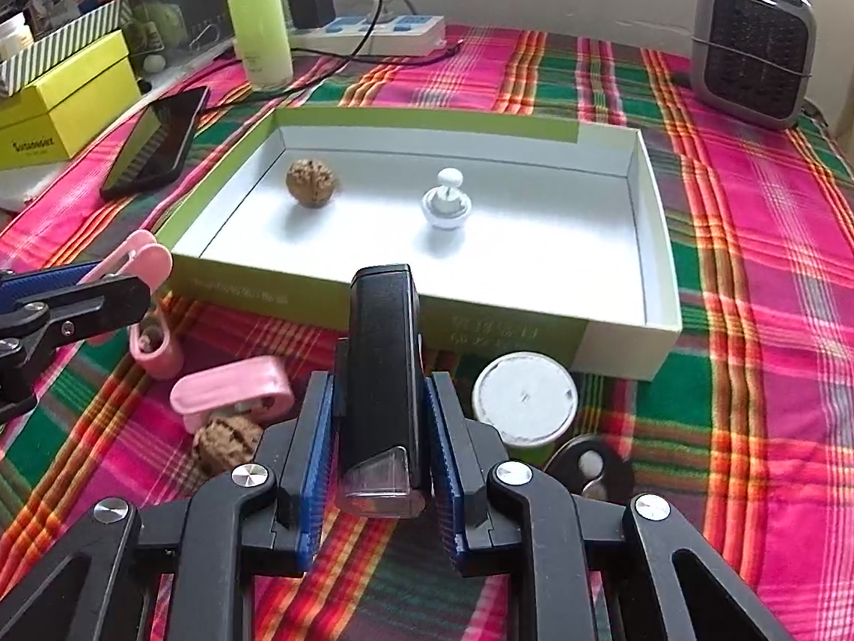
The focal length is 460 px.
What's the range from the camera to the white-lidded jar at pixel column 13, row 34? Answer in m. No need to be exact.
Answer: Maybe 0.34 m.
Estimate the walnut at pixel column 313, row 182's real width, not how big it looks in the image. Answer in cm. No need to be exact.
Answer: Maybe 3 cm.
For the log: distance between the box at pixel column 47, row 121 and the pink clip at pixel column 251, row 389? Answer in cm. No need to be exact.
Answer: That's roughly 41 cm.
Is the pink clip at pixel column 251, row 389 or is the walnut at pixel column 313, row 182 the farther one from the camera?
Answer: The walnut sits farther back.
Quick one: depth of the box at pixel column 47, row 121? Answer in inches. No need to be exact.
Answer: The camera is 15 in from the box at pixel column 47, row 121.
